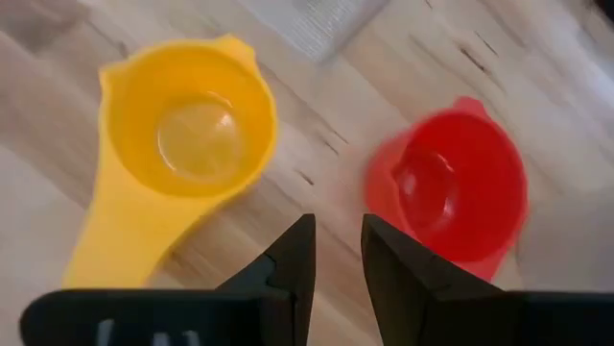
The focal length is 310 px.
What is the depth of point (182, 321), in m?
0.034
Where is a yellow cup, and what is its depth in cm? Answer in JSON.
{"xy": [188, 118], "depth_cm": 17.9}
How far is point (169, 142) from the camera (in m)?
0.175
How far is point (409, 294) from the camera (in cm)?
6.9
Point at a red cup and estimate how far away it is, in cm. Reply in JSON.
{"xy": [446, 178], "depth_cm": 20.8}
